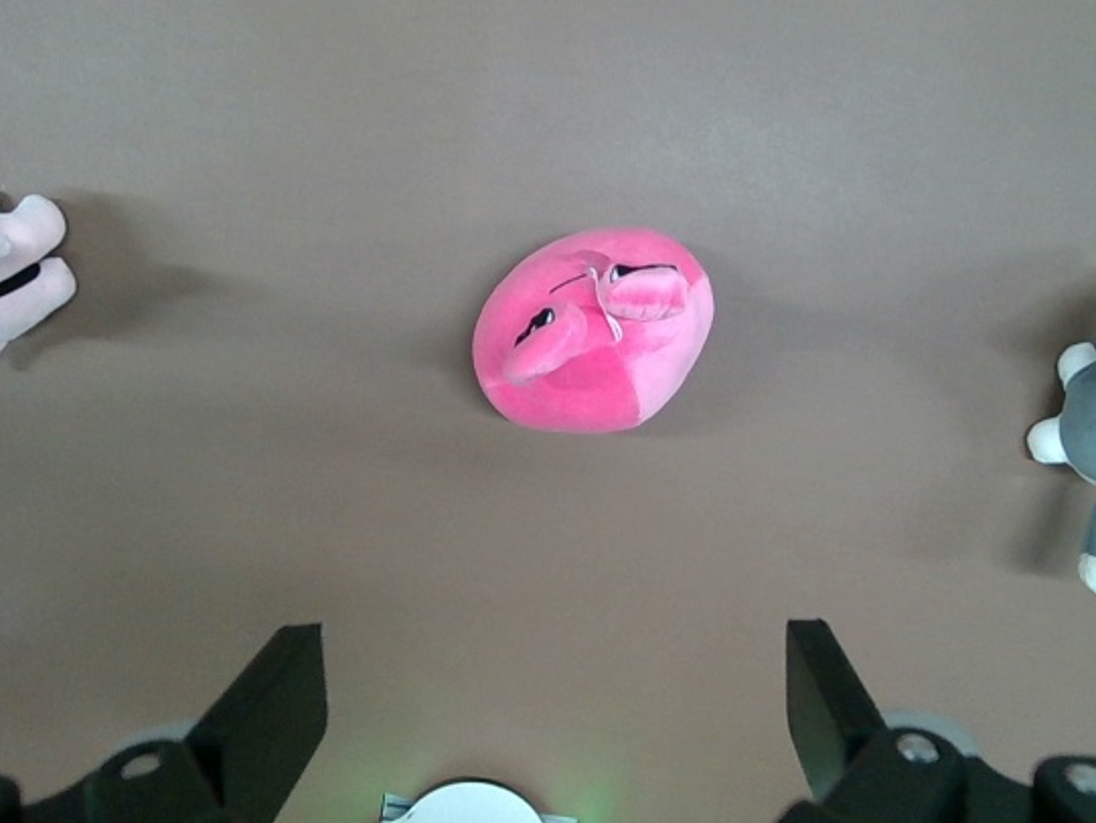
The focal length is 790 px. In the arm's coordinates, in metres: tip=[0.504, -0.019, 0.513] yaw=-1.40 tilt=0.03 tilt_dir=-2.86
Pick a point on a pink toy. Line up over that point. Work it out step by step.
Pink toy: at (592, 333)
Spot straight below the gripper: (585, 358)
Gap right in the picture: about 0.005 m
Gap up in the picture: about 0.017 m
Picture right, in the arm's axes = (cos(yaw), sin(yaw)) = (cos(-1.40), sin(-1.40)) = (0.170, -0.985)
Picture up, in the arm's axes = (-sin(yaw), cos(yaw)) = (0.985, 0.170)
Move = gap right * picture right + gap up * picture up = 0.005 * (0.170, -0.985) + 0.017 * (0.985, 0.170) = (0.018, -0.002) m
New position = tip + move = (0.504, -0.019) + (0.018, -0.002) = (0.522, -0.021) m
Distance to move = sqrt(0.018^2 + (-0.002)^2) = 0.018 m
Already lined up (within 0.02 m)? 0.018 < 0.02, so yes
